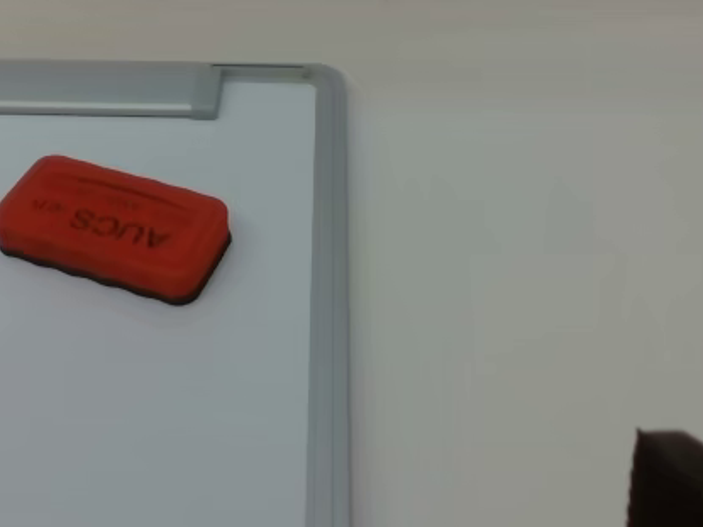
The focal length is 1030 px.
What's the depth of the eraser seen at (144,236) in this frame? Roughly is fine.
About 46 cm
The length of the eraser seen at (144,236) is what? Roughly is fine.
About 10 cm
